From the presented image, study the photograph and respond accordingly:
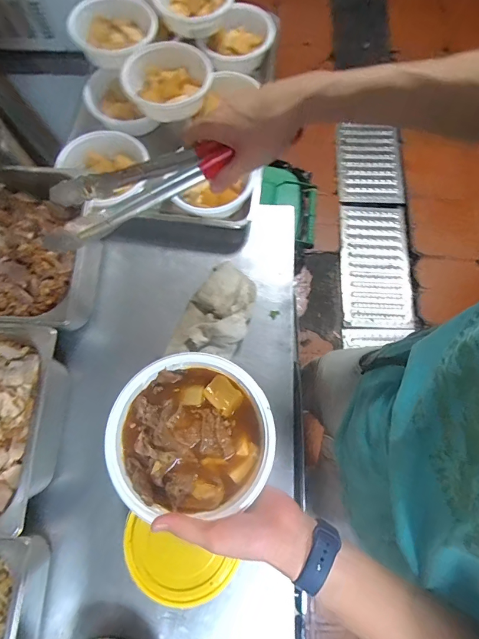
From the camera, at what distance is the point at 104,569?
60.1cm

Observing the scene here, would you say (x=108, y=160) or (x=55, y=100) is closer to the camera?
(x=108, y=160)

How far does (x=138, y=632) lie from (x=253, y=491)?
39.8 centimetres

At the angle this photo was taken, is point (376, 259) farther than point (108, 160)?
Yes

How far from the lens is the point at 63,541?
0.598m

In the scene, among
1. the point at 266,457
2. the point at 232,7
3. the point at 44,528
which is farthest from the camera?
the point at 232,7

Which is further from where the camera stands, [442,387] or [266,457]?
[266,457]

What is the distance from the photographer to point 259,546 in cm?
33.4

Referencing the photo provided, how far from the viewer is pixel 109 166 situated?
0.763 meters

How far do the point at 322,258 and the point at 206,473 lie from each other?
1.353 m

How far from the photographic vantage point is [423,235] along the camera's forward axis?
1.656 metres

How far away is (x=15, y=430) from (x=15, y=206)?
0.369 metres

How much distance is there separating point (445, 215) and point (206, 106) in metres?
1.289

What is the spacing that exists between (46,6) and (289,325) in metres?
0.868

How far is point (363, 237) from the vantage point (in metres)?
1.672

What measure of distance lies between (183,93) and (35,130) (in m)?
0.561

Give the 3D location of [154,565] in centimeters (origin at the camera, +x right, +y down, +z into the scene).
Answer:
(-11.9, 34.6, 52.3)

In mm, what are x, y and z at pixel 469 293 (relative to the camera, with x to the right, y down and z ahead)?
(958, -109, 1550)

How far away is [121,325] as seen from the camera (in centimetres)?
71.0

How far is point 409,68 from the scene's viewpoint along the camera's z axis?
0.336 m

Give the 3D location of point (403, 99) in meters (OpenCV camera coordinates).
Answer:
(0.155, -0.208, 0.351)

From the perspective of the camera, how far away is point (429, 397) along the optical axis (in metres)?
0.332

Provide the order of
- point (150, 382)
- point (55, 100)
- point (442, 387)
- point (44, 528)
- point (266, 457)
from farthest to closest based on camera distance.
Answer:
point (55, 100) → point (44, 528) → point (150, 382) → point (266, 457) → point (442, 387)
